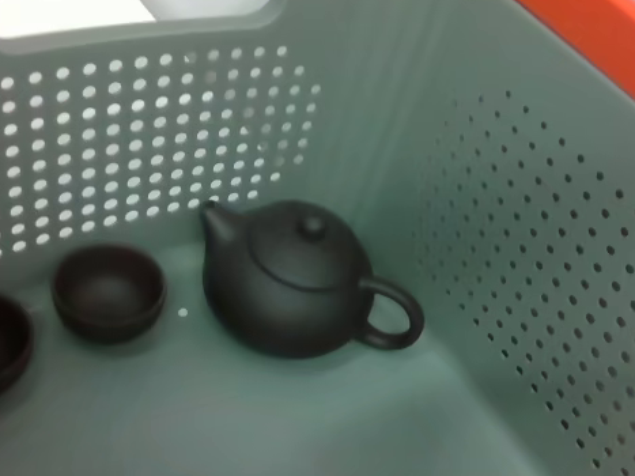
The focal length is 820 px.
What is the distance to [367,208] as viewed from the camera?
430 mm

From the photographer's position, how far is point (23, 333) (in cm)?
34.5

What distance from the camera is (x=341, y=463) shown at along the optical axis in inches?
14.06

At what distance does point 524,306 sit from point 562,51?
0.113 m

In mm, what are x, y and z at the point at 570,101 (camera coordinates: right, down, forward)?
(94, -51, 310)

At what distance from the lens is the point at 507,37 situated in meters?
0.324

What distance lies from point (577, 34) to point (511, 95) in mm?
39

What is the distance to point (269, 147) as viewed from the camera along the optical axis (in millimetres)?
394

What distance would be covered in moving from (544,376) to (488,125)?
0.374 feet

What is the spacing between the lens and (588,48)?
29.7cm

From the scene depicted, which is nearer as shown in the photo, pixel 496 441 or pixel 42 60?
pixel 42 60

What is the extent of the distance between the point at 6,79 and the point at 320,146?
155 mm

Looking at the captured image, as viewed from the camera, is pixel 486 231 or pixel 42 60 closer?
pixel 42 60

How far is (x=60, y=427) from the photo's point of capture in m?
0.337

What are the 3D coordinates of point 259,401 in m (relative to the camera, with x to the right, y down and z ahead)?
(-0.026, 0.074, 0.368)

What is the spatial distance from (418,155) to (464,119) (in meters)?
0.037

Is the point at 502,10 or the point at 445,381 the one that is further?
the point at 445,381

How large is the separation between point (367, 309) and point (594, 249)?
0.380 ft

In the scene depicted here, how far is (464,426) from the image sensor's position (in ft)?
1.268

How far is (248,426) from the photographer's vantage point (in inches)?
14.11

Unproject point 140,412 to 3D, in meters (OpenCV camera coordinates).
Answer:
(-0.075, 0.074, 0.350)
